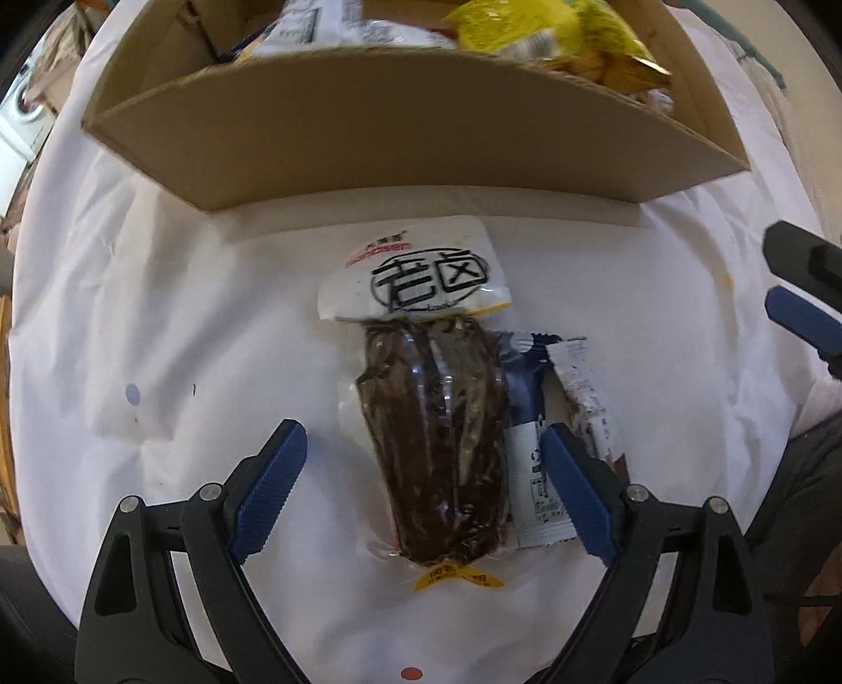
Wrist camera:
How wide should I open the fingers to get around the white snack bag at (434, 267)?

My estimate is 6.3 centimeters.

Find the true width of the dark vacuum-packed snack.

Looks like 4.0 centimeters.

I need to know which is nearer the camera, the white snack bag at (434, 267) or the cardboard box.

Looks like the cardboard box.

